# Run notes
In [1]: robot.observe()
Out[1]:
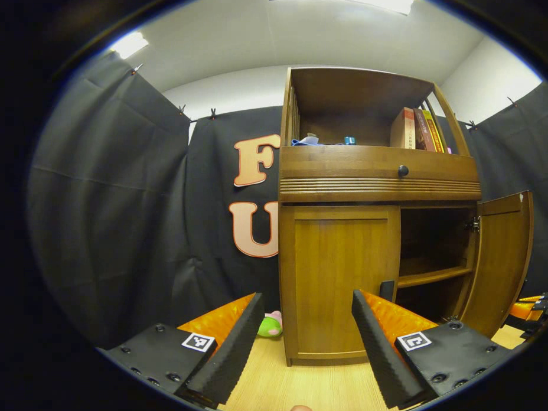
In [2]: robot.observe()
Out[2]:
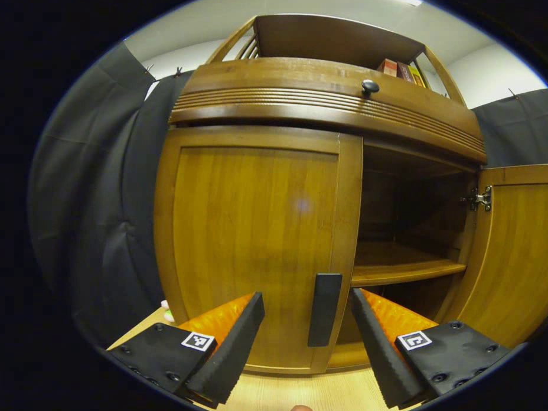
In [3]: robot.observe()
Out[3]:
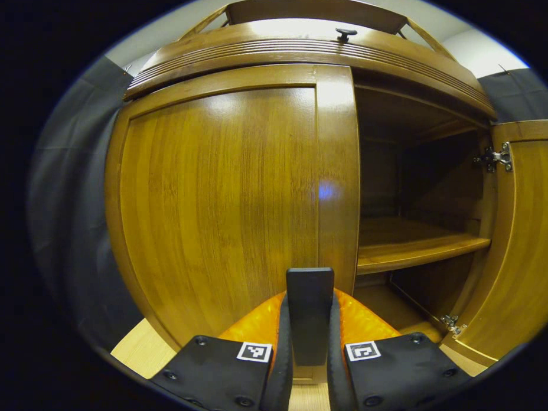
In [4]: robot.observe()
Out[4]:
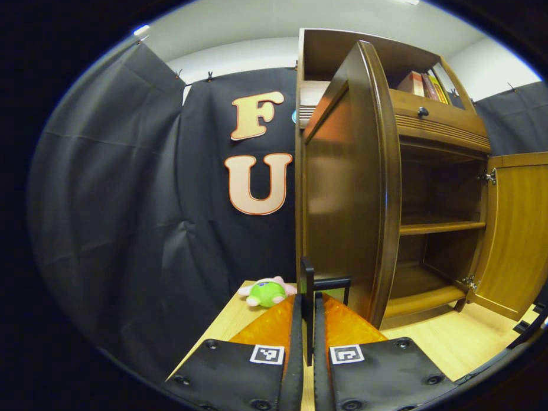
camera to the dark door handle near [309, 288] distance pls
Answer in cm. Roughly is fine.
12cm

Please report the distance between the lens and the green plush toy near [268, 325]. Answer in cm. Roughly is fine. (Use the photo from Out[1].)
66cm

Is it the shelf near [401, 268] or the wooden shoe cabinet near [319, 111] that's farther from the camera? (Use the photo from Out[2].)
the shelf

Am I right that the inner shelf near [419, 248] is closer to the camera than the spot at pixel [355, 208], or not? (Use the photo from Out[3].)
no

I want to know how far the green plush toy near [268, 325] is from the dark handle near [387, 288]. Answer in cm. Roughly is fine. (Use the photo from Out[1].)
57cm

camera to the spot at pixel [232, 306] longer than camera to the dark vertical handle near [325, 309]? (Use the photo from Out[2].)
no

